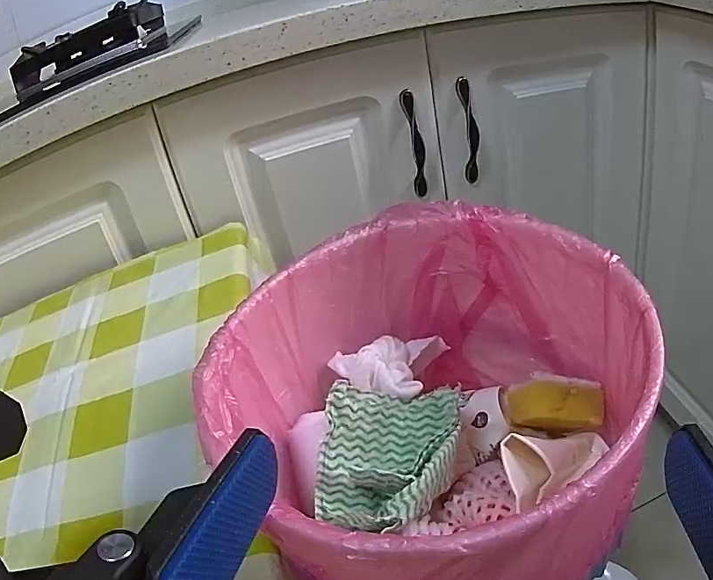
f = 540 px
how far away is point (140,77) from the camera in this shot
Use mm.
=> 463 millimeters.
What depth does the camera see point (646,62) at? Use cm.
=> 57.2 centimeters.
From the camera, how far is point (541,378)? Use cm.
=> 31.4 centimeters.
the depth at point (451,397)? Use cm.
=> 35.1 centimeters.
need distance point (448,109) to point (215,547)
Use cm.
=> 55.8 centimeters.
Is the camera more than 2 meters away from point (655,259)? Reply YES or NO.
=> NO.
